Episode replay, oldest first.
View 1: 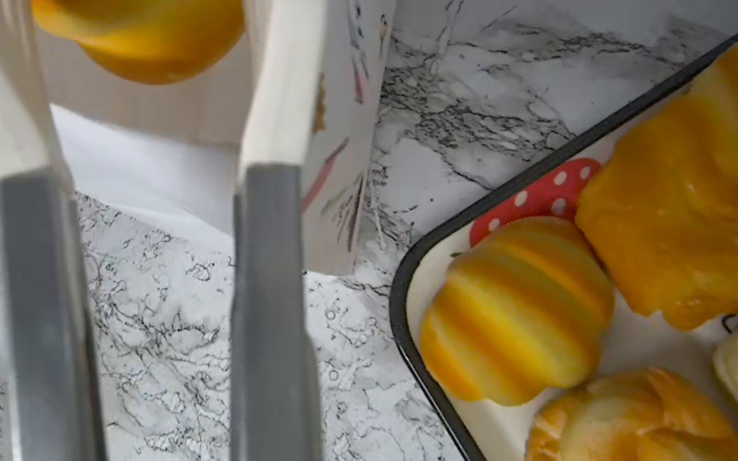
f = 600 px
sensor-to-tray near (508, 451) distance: 33 centimetres
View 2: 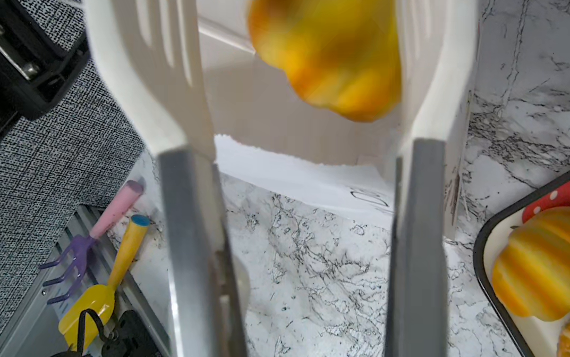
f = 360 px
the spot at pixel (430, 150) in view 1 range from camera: 36 centimetres
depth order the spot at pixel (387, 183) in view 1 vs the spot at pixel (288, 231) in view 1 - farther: The spot at pixel (387, 183) in view 1
